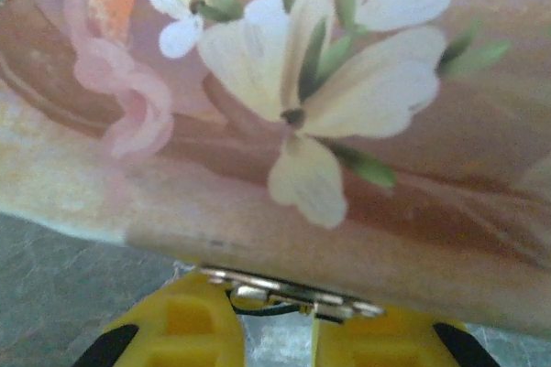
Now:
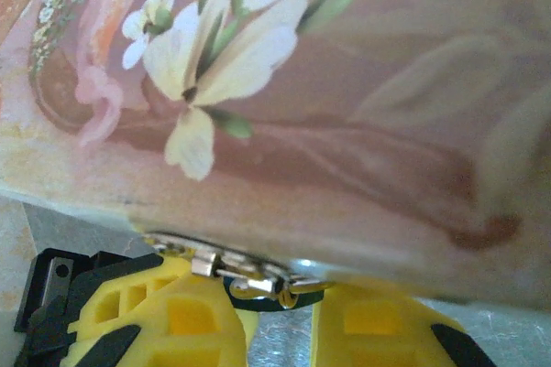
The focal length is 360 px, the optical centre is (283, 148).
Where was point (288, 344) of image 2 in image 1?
out of view
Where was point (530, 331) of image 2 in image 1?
out of view
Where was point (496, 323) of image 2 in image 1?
out of view
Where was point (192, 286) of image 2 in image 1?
moved
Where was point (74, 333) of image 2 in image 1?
out of view
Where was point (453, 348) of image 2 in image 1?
on the gripper
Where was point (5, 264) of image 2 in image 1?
out of view
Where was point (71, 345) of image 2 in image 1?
out of view
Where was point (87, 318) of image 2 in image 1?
out of view
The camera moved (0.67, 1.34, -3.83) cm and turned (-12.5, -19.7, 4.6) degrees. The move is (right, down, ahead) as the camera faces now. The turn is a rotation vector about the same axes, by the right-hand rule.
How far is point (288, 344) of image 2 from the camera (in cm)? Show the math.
Same point in image 1: out of view, so can't triangulate
Depth ≈ 27.0 cm
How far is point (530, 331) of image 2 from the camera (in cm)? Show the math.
Same point in image 1: out of view, so can't triangulate
Depth ≈ 17.6 cm
